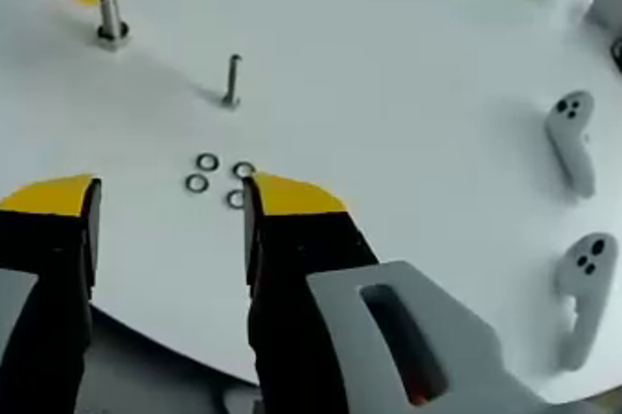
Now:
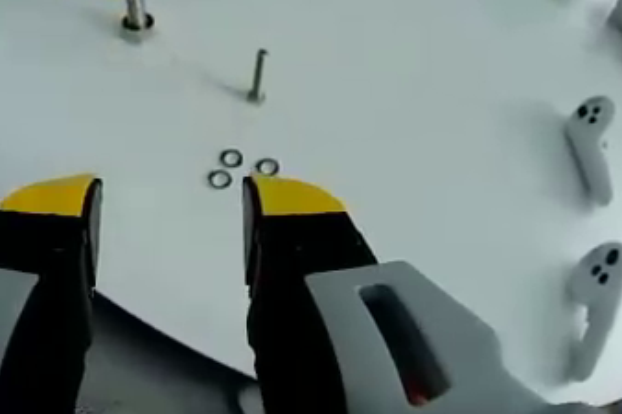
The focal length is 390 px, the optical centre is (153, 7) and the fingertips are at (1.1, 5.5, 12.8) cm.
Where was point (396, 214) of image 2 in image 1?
[384, 208]
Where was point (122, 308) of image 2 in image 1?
[109, 315]
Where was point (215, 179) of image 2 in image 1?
[193, 183]
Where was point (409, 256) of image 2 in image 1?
[407, 256]
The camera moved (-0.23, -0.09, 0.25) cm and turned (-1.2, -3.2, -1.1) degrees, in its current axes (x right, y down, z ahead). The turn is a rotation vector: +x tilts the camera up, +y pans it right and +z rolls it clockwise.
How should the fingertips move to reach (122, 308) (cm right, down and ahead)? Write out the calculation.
Match in image 1: (109, 315)
Lens distortion: too large to triangulate
Depth: about 19.7 cm
Right of the camera: about -2.1 cm
Down from the camera: about 19.6 cm
Offset = (right, down, depth) - fingertips = (-2.1, 19.6, 19.7) - (1.1, 5.5, 12.8) = (-3.2, 14.1, 6.9) cm
Between the fingers? no
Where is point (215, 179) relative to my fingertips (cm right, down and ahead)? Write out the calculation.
Match in image 1: (193, 183)
Lens distortion: too large to triangulate
Depth: about 27.3 cm
Right of the camera: about 4.7 cm
Down from the camera: about 13.0 cm
Offset = (right, down, depth) - fingertips = (4.7, 13.0, 27.3) - (1.1, 5.5, 12.8) = (3.6, 7.5, 14.5) cm
Between the fingers? no
